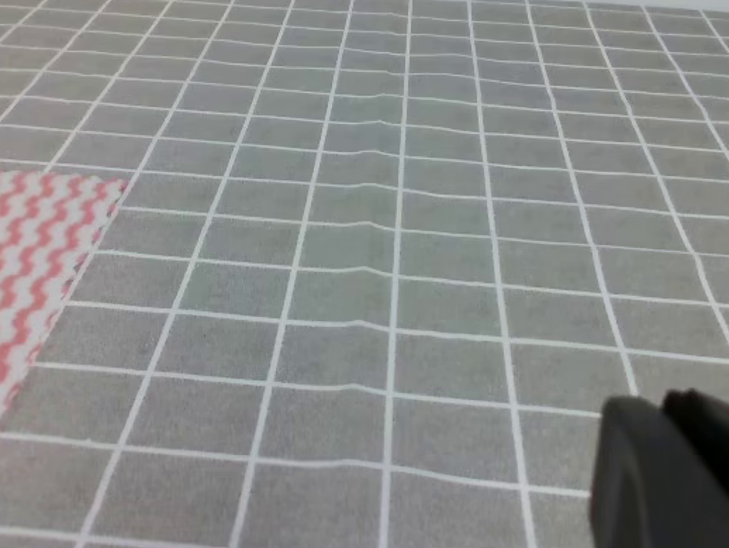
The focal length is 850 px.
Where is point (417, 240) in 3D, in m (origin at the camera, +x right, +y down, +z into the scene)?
(0.025, -0.016, 0.409)

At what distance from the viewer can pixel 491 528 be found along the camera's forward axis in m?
0.28

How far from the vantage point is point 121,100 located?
511 millimetres

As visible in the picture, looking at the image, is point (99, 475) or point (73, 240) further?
point (73, 240)

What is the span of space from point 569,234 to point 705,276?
0.207 feet

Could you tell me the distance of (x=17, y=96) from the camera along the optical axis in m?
0.51

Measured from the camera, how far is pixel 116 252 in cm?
38.6

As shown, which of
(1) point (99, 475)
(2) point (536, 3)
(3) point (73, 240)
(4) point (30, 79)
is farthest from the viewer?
(2) point (536, 3)

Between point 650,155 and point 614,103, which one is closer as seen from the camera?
point 650,155

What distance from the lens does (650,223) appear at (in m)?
0.43

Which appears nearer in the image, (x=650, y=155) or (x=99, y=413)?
(x=99, y=413)

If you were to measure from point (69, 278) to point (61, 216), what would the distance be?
5.2cm

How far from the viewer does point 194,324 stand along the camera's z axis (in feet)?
1.15

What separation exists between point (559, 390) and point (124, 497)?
16.4 centimetres

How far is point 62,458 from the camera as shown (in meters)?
0.29

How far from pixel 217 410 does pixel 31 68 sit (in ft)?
1.09

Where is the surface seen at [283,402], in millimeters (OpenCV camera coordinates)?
(-30, 48, 317)

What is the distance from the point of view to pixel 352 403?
319 mm

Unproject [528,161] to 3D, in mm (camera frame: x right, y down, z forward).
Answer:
(90, -62, 479)

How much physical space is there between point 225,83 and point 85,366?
265 millimetres

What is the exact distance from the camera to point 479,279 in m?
0.39

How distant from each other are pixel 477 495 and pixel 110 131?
305 millimetres

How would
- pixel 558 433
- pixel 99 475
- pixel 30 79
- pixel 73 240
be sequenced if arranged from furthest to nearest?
pixel 30 79 > pixel 73 240 > pixel 558 433 > pixel 99 475
